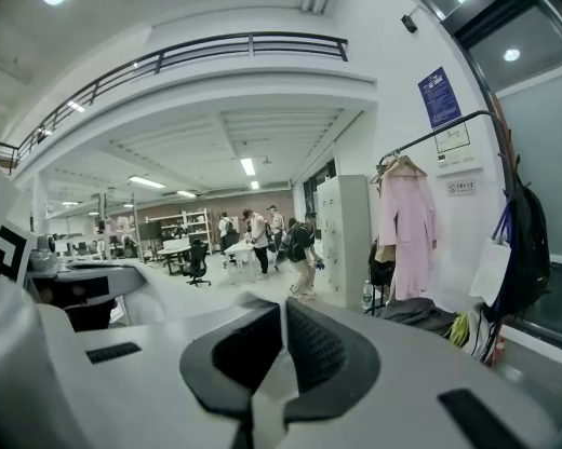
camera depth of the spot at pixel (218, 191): 4607 mm
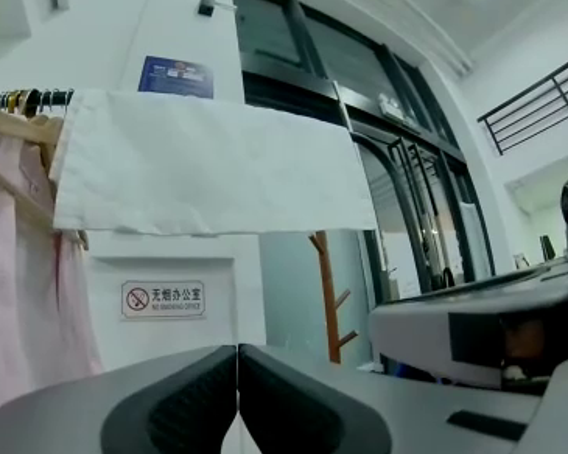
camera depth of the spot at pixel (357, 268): 1557 mm
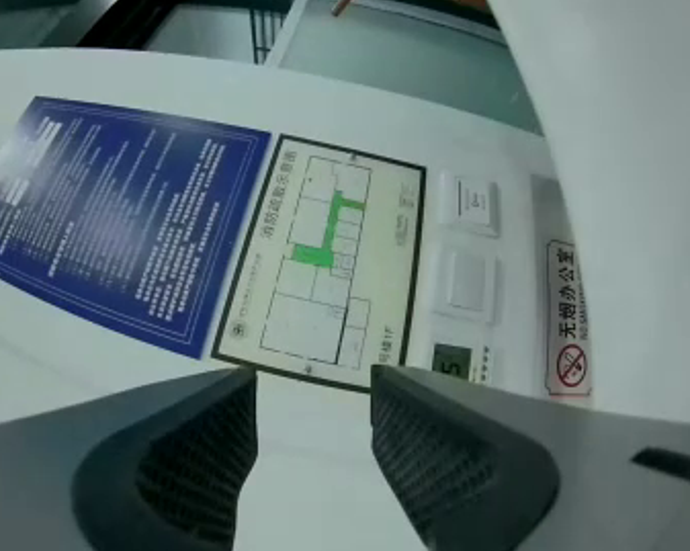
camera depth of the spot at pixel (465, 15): 1009 mm
